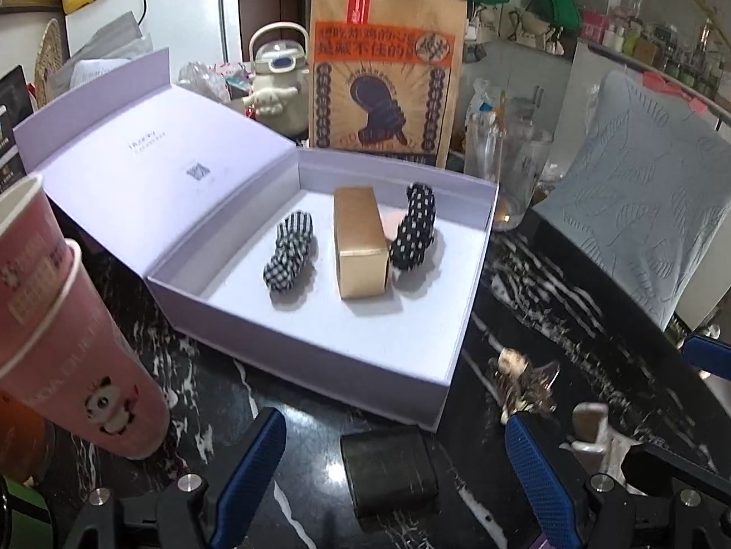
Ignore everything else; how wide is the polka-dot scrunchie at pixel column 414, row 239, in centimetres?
Approximately 2.8 cm
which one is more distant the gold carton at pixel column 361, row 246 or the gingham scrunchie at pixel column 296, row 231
The gingham scrunchie
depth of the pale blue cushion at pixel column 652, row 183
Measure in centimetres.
Approximately 57.2 cm
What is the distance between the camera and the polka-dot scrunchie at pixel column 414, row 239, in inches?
Approximately 10.2 in
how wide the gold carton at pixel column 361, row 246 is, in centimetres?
Approximately 3.7 cm
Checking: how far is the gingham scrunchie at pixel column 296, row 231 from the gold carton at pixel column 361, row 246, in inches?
Approximately 2.9 in
